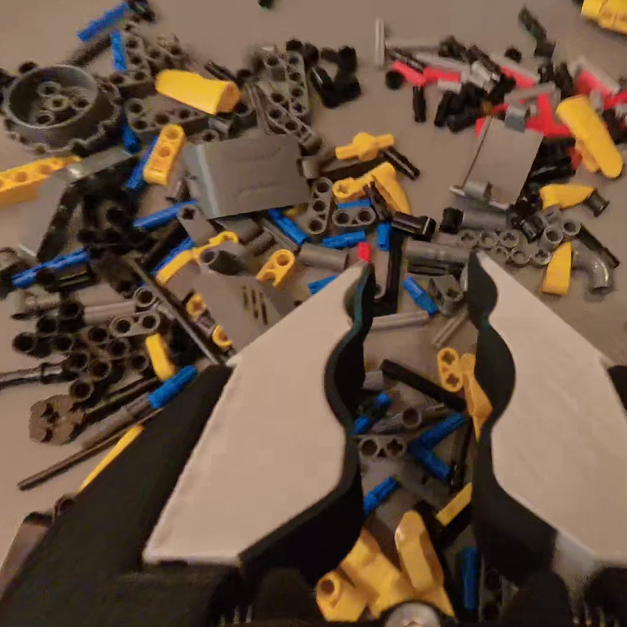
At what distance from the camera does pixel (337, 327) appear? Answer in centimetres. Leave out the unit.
10.6
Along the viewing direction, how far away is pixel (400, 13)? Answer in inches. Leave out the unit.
8.7
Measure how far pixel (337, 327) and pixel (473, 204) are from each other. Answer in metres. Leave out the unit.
0.107
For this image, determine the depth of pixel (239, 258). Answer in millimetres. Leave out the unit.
174
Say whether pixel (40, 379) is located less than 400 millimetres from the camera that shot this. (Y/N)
Y
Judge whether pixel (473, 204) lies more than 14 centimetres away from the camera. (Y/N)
Y
